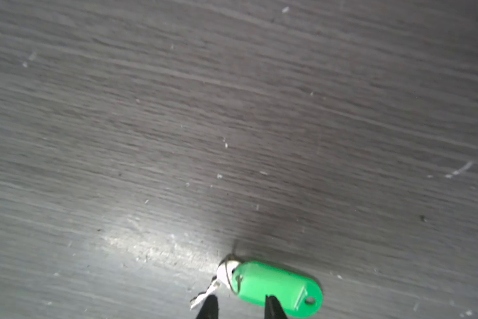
[INFO] sideways offset of the keys at column 277, row 288 from fingertips: right 0.8 inches
[INFO] sensor-to-keys at column 277, row 288 distance: 4.5 inches
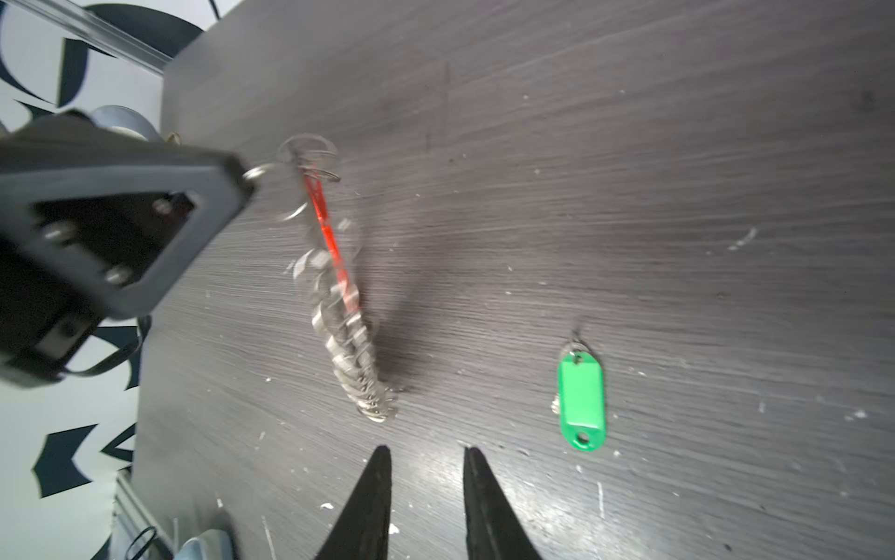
[INFO] sideways offset of the keys at column 581, row 395 from fingertips: right 3.3 inches
[INFO] sensor-to-keys at column 581, row 395 distance: 6.6 inches
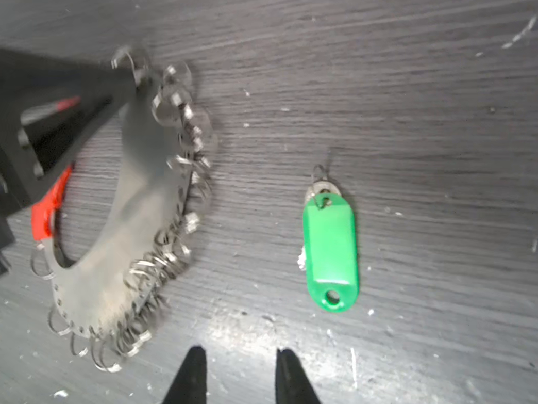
[INFO] sideways offset of the keys at column 329, row 245 from fingertips: right 1.6 inches
[INFO] sensor-to-keys at column 329, row 245 distance: 5.9 inches
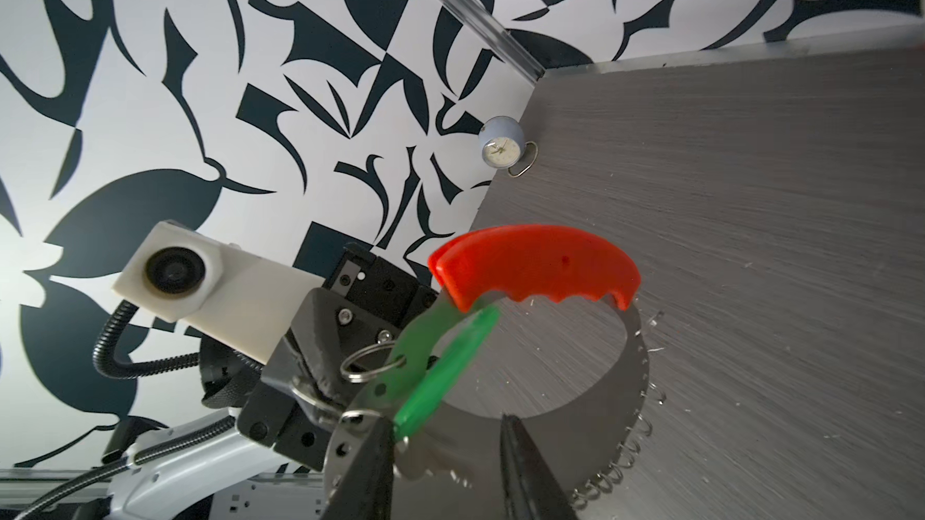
[INFO] sensor-to-green key at column 445, row 365 distance: 4.3 inches
